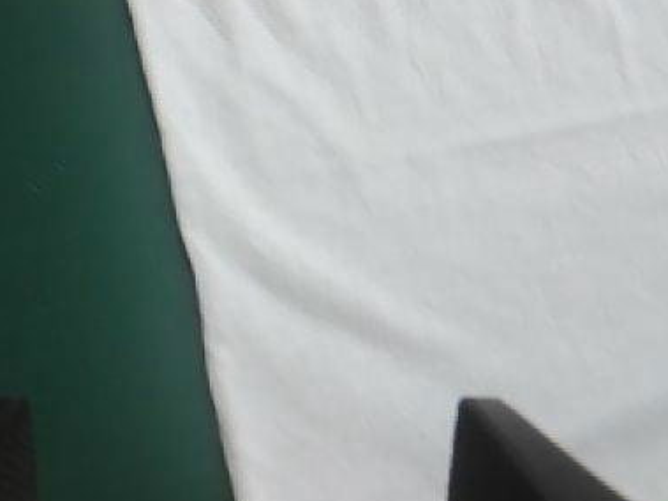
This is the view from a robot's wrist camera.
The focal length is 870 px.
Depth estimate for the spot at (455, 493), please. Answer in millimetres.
120 mm
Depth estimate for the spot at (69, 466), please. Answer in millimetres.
312 mm
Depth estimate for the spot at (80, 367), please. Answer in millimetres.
322 mm
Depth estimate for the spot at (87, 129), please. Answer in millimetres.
347 mm
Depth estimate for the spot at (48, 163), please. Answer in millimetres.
342 mm
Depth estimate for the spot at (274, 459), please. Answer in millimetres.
318 mm
